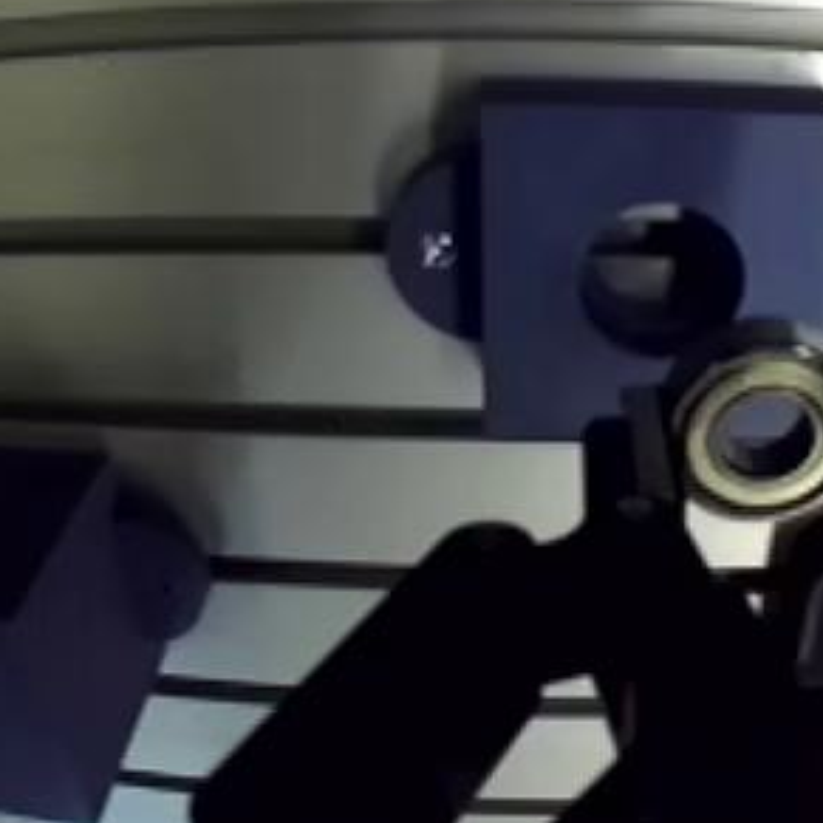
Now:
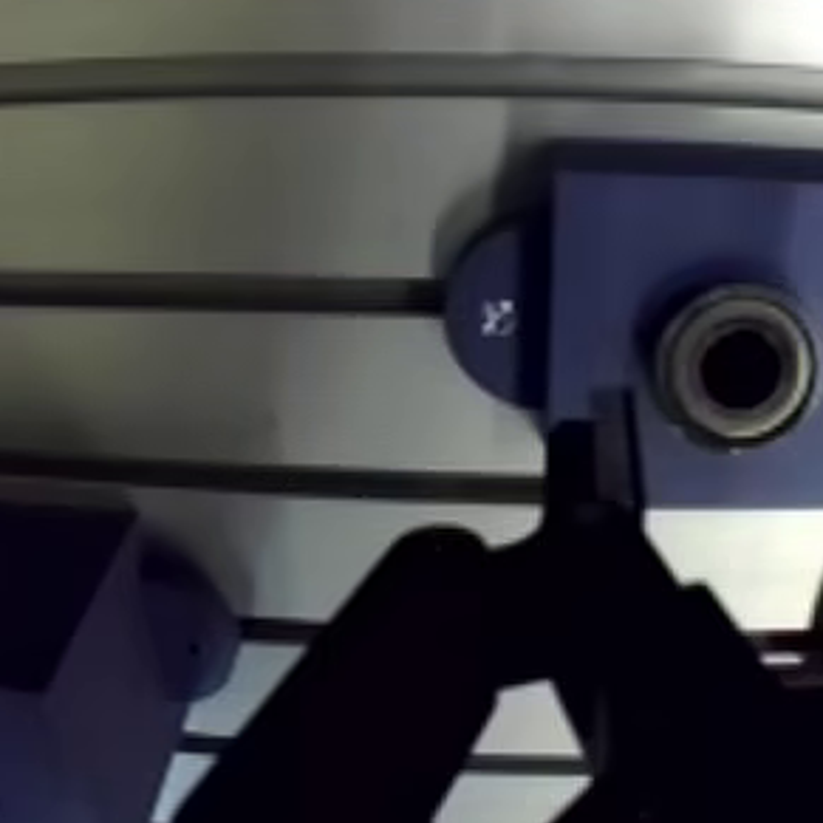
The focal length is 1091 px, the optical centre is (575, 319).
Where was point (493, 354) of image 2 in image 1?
[434, 288]
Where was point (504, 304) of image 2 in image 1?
[443, 237]
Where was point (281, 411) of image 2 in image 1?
[241, 351]
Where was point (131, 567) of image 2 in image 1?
[105, 508]
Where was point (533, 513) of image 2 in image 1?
[486, 448]
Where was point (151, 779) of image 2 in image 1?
[124, 719]
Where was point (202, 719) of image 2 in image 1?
[178, 661]
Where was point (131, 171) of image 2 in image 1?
[95, 120]
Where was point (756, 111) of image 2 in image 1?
[687, 48]
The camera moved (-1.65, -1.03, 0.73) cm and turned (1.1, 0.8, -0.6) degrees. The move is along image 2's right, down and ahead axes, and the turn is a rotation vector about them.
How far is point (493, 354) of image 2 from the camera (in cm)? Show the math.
In image 1: (434, 288)
Lens distortion: small
Corrected for the turn = (434, 288) rotated by (-1.1, -0.8, 0.6) degrees = (419, 307)
Disparity in x = 419 − 493 = -74 px
Pixels from centre = 419 − 575 = -156 px
Depth = (focal length × move right − pixels from centre × move ahead) ÷ disparity = (1091 × (-1.65) − (-156) × 0.73) ÷ (-74) = (-1800.15 − (-113.88)) ÷ (-74) = -1686.27 ÷ (-74) = 22.8 cm
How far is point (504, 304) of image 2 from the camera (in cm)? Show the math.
In image 1: (443, 237)
Lens distortion: small
Corrected for the turn = (443, 237) rotated by (-1.1, -0.8, 0.6) degrees = (428, 256)
Disparity in x = 428 − 504 = -76 px
Pixels from centre = 428 − 575 = -147 px
Depth = (focal length × move right − pixels from centre × move ahead) ÷ disparity = (1091 × (-1.65) − (-147) × 0.73) ÷ (-76) = (-1800.15 − (-107.31)) ÷ (-76) = -1692.84 ÷ (-76) = 22.3 cm
